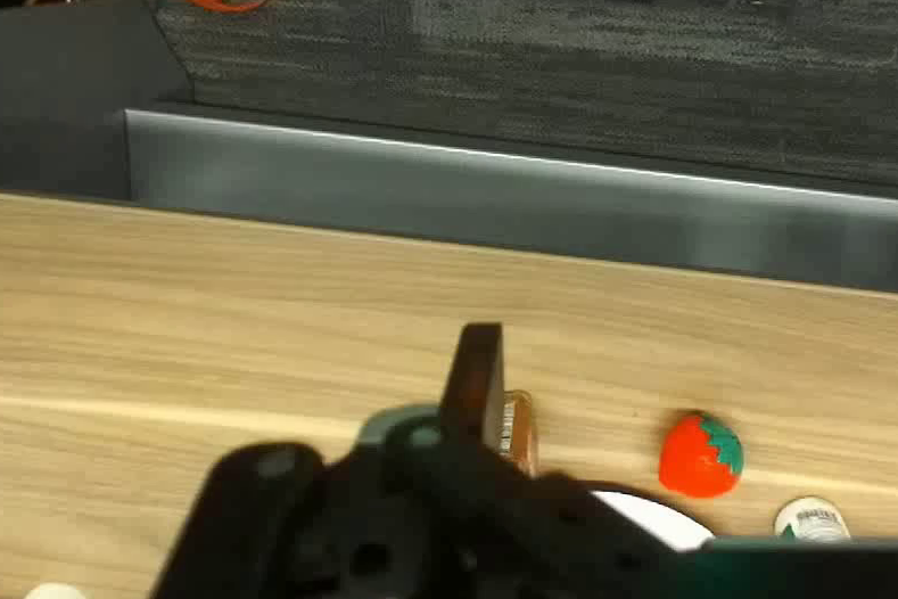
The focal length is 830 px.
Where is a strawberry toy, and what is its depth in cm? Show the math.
Position in the image: (701, 460)
Opposite edges: (663, 445), (742, 469)
Size in the image = sqrt((742 - 663)^2 + (469 - 445)^2) = 83 px
Actual size ≈ 4.6 cm
Distance from the camera = focal length * actual size / size in the image = 830 * 4.6 / 83 = 46.0 cm
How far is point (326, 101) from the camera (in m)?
1.53
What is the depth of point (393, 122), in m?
1.54
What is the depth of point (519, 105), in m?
1.52
